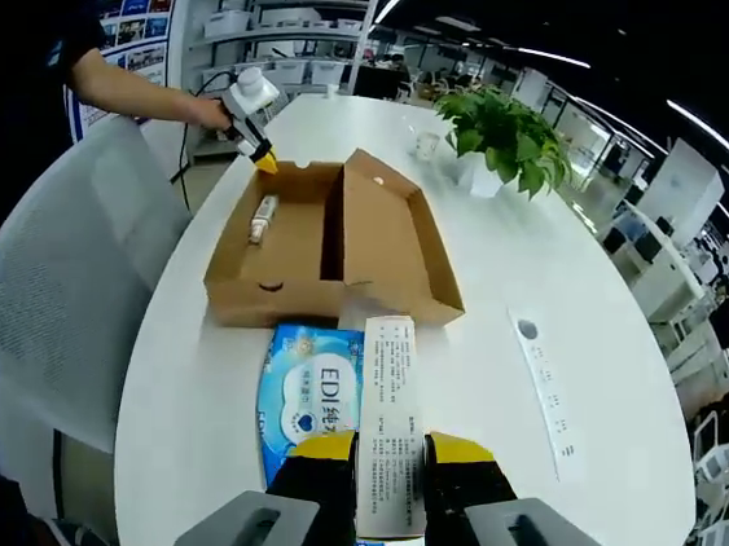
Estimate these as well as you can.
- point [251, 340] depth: 12.2 inches.
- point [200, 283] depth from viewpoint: 13.9 inches.
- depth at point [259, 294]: 10.7 inches.
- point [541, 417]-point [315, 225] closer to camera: Point [541, 417].
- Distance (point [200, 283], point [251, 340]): 5.3 inches.
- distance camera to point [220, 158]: 91.7 inches.
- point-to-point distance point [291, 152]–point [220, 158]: 87.8 inches.
